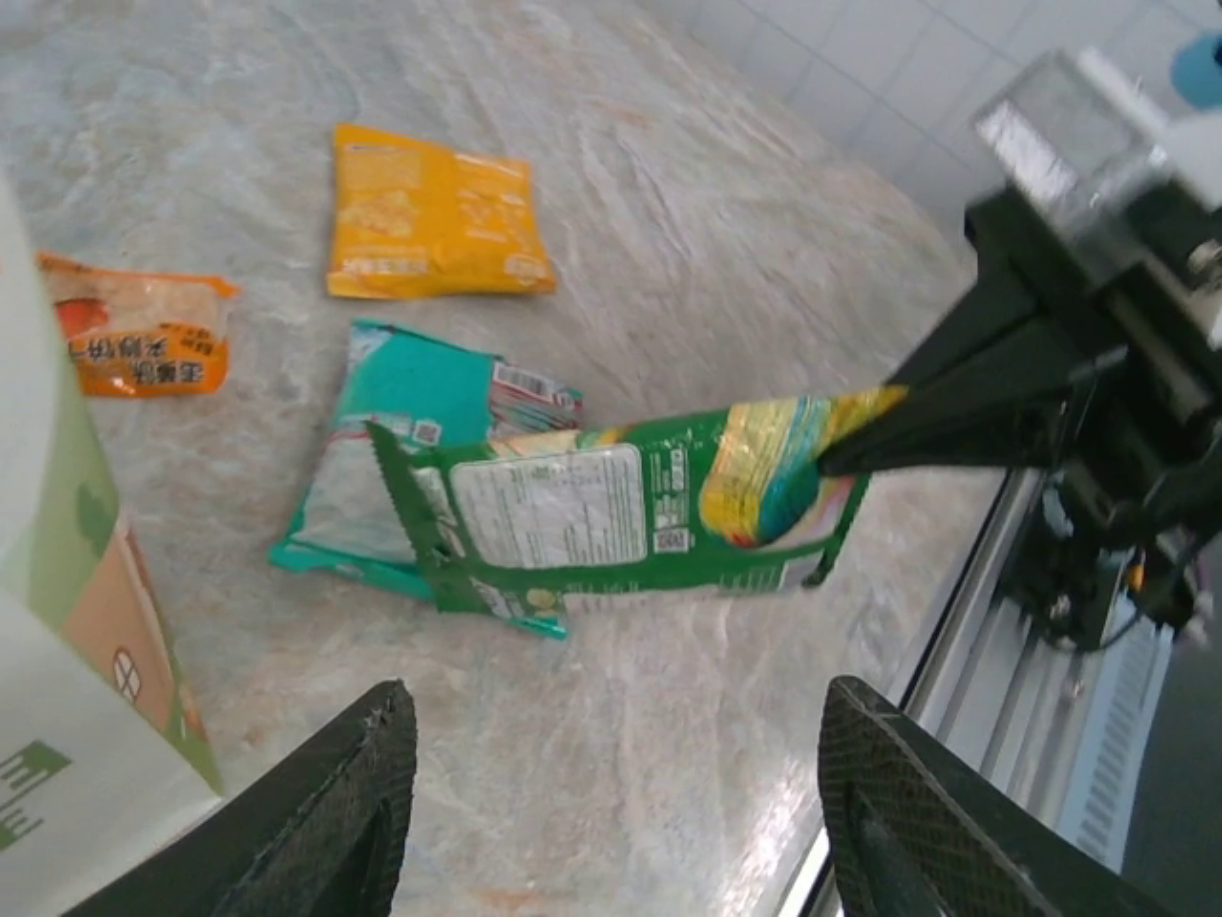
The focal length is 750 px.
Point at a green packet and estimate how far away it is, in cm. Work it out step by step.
Pixel: (541, 526)
Endpoints: (407, 534), (858, 503)
Span in the image = sqrt((858 - 407)**2 + (534 - 503)**2) = 452 px
Real span ~ 15.7 cm
Depth = focal length * real span / span in the image = 750 * 15.7 / 452 = 26.1 cm
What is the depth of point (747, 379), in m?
0.503
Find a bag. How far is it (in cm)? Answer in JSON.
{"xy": [107, 768], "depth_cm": 20.3}
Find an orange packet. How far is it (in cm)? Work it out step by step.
Pixel: (434, 220)
Endpoints: (336, 210), (533, 220)
Span in the image = sqrt((533 - 336)**2 + (220 - 210)**2) = 197 px
Real span ~ 12.3 cm
Depth = focal length * real span / span in the image = 750 * 12.3 / 197 = 46.8 cm
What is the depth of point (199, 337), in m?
0.370
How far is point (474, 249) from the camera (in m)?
0.451
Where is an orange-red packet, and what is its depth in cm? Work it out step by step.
Pixel: (142, 333)
Endpoints: (122, 395), (139, 274)
Span in the image = sqrt((139 - 122)**2 + (395 - 274)**2) = 122 px
Real span ~ 6.2 cm
Depth = focal length * real span / span in the image = 750 * 6.2 / 122 = 38.1 cm
